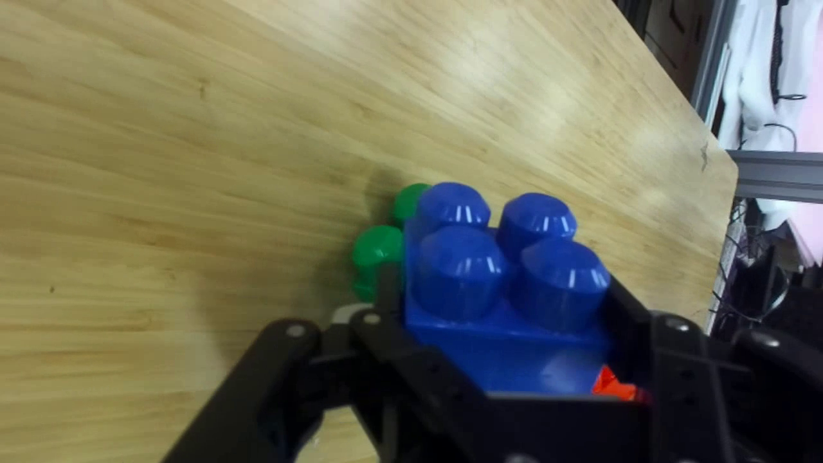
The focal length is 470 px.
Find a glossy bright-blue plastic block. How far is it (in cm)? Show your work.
Location: (506, 283)
Opposite edges: (406, 288), (607, 288)
Span in pixels = 607 - 406 = 201 px
Real span ≈ 6.0 cm
Depth = focal length · real span / span in pixels = 470 · 6.0 / 201 = 14.0 cm
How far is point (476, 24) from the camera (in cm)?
26.6
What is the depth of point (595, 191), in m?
0.399
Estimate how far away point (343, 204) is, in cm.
22.1
